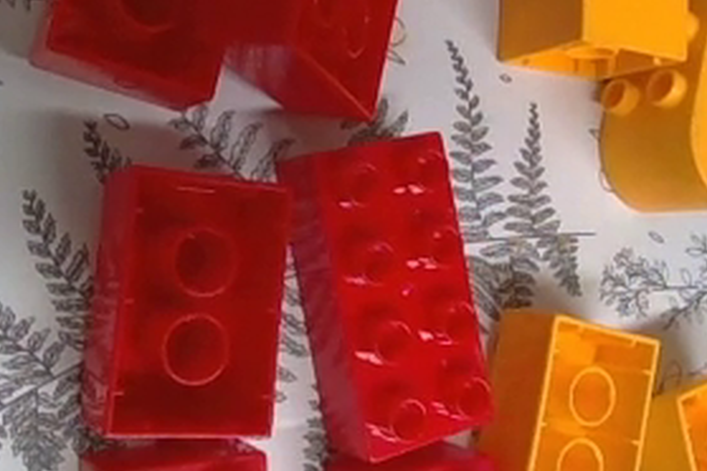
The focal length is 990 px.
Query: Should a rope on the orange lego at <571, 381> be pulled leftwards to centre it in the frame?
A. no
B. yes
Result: B. yes
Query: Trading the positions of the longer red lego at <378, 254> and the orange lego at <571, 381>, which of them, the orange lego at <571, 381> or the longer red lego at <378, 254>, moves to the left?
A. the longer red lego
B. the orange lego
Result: B. the orange lego
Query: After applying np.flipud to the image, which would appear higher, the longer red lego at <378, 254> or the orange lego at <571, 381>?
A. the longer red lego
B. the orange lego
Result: B. the orange lego
